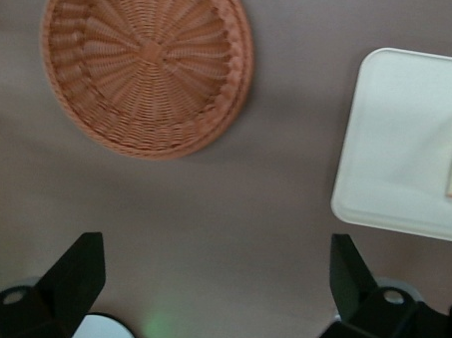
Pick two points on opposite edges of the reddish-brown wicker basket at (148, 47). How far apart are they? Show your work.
True span ≈ 29.0 cm
Opposite edges: (42, 48), (251, 48)
Span in pixels = 251 − 42 = 209 px
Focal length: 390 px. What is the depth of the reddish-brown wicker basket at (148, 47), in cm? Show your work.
Distance = focal length × true span ÷ span in pixels = 390 × 29.0 ÷ 209 = 54.1 cm
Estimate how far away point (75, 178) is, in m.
0.637
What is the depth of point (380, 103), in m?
0.543
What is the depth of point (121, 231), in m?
0.651
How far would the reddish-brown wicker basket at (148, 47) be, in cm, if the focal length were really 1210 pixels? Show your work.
Distance = focal length × true span ÷ span in pixels = 1210 × 29.0 ÷ 209 = 167.9 cm
